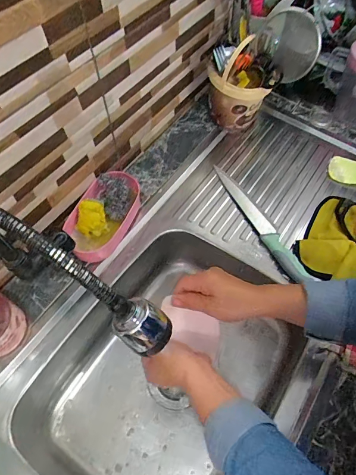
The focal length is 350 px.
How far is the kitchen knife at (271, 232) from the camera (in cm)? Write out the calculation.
Opposite edges: (213, 166), (308, 280)
True span across the view ≈ 28.2 cm
Apparent span = sqrt((308 - 213)^2 + (280 - 166)^2) = 148 px
Distance = focal length * true span / apparent span = 350 * 28.2 / 148 = 66.7 cm
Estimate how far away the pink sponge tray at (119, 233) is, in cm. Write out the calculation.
Opposite edges: (131, 175), (76, 256)
True span across the view ≈ 17.0 cm
Apparent span = sqrt((131 - 76)^2 + (256 - 175)^2) = 98 px
Distance = focal length * true span / apparent span = 350 * 17.0 / 98 = 60.7 cm
